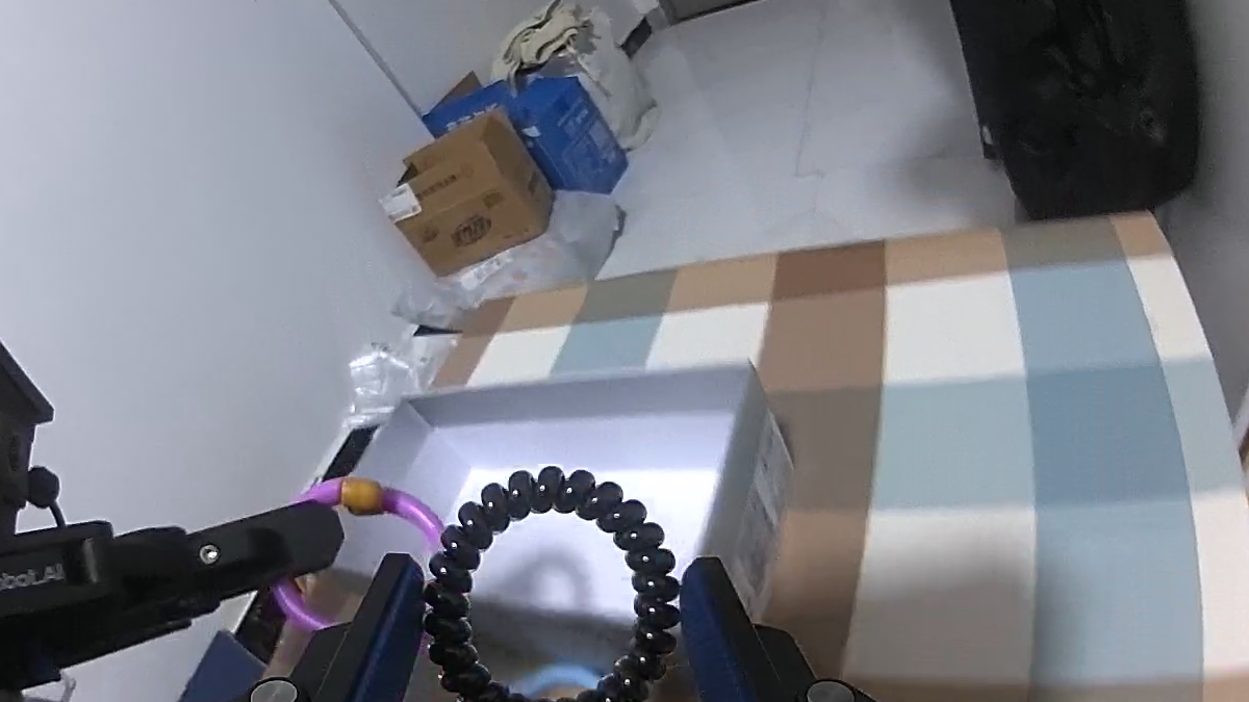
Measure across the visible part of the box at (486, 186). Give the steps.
Actual size ≈ 28.9 cm
Edges: (404, 235), (532, 160)
Size in pixels = √((532 - 404)² + (235 - 160)²) = 148 px
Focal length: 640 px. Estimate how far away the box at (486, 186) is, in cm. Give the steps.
Depth = focal length · actual size / size in pixels = 640 · 28.9 / 148 = 125.0 cm
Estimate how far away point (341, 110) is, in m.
1.169
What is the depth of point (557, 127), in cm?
128.7
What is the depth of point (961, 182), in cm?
87.6
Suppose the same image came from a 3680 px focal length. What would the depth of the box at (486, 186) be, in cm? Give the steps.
Depth = focal length · actual size / size in pixels = 3680 · 28.9 / 148 = 718.6 cm
